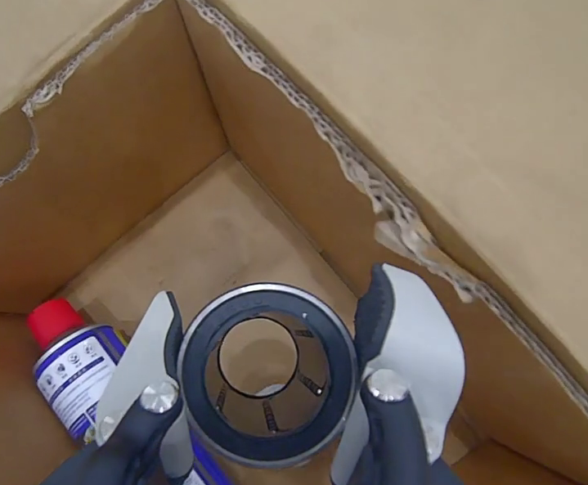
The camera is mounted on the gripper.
From where this photo was taken, how far away is the spot at column 111, row 471? (in centimeters) Answer in a sentence.
Answer: In this image, the depth of the spot at column 111, row 471 is roughly 6.6 cm.
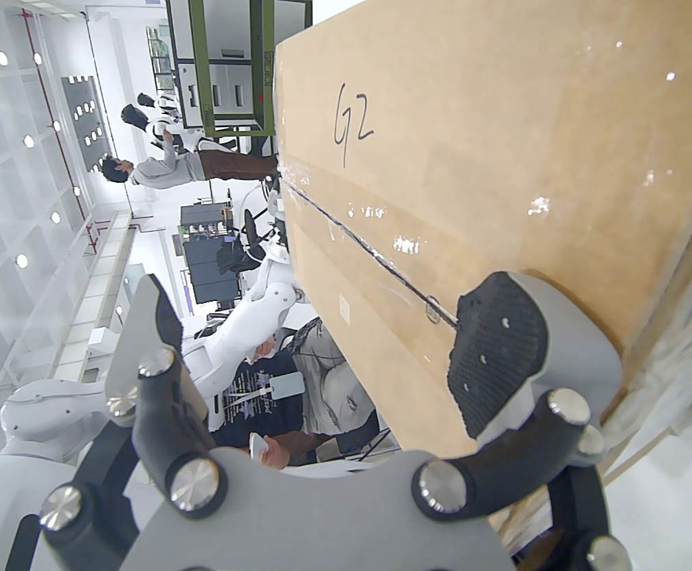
From where this photo was taken, how far away is the spot at column 585, row 434? (in centimeters) Answer in a sentence.
Answer: In this image, the depth of the spot at column 585, row 434 is roughly 7.3 cm.
